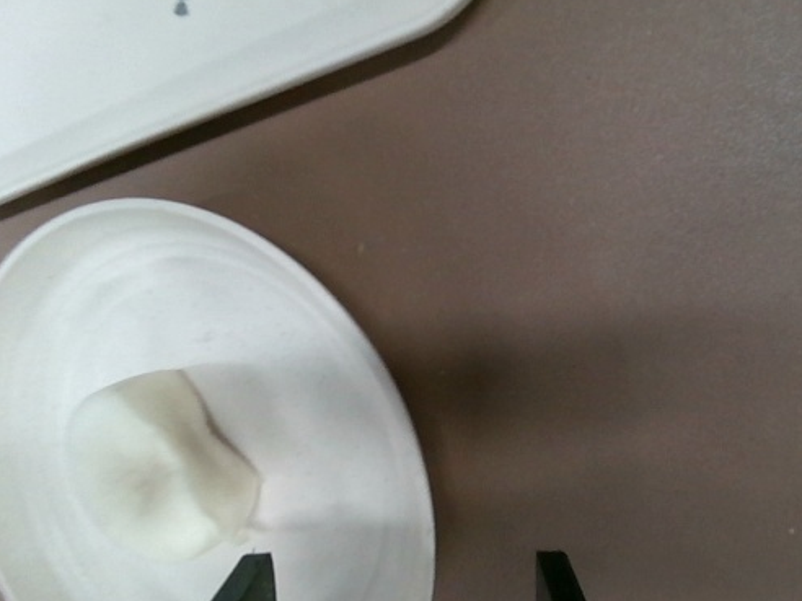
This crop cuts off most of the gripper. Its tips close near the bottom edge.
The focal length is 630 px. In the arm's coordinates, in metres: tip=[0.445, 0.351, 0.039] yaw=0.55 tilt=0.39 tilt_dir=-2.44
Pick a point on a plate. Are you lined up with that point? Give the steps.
Plate: at (127, 289)
Spot straight below the gripper: (438, 539)
Error right in the image ~ -0.122 m
Error up in the image ~ 0.071 m
Image right, in the arm's axes = (cos(yaw), sin(yaw)) = (cos(0.55), sin(0.55)) = (0.853, 0.523)
Image up, in the arm's axes = (-sin(yaw), cos(yaw)) = (-0.523, 0.853)
Move = error right * image right + error up * image up = -0.122 * (0.853, 0.523) + 0.071 * (-0.523, 0.853) = (-0.141, -0.003) m
Target = tip + move = (0.445, 0.351) + (-0.141, -0.003) = (0.304, 0.348) m
Distance to move = sqrt((-0.141)**2 + (-0.003)**2) = 0.141 m
Lined up (within 0.02 m)? 0.141 >= 0.02, so no
